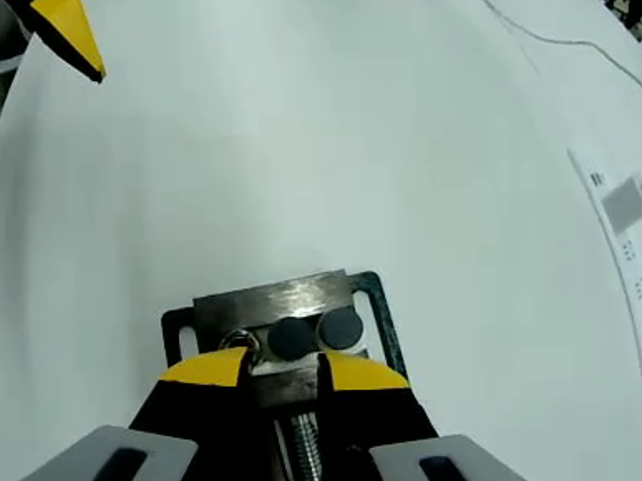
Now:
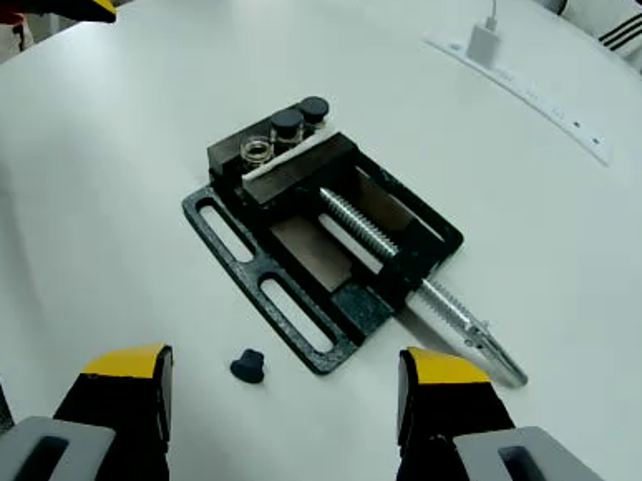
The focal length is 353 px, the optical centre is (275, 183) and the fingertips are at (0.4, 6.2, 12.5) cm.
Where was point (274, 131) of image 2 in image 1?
[267, 343]
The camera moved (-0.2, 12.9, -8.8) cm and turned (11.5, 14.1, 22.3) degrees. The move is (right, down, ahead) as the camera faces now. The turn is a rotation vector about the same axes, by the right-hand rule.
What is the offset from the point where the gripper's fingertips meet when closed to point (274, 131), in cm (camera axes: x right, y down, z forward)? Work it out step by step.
Same point in image 1: (267, 343)
Lens distortion: small
With the camera's turn undone = (267, 343) rotated by (-11.5, -14.1, -22.3) degrees = (260, 447)
Parallax in y = 447 − 131 = 316 px
Pixels from centre = 447 − 183 = 264 px
Depth = (focal length × move down − pixels from centre × move ahead) ÷ parallax = (353 × 12.9 − 264 × (-8.8)) ÷ 316 = (4553.7 − (-2323.2)) ÷ 316 = 6876.9 ÷ 316 = 21.8 cm
Right of the camera = (x − centre x) × depth ÷ focal length = (274 − 275) × 21.8 ÷ 353 = -0.1 cm
Down from the camera = (y − centre y) × depth ÷ focal length = (131 − 183) × 21.8 ÷ 353 = -3.2 cm
From the fingertips = (right, down, depth) − fingertips = (-0.1, -3.2, 21.8) − (0.4, 6.2, 12.5) = (-0.5, -9.4, 9.3) cm
Is that point where the fingertips would close? no
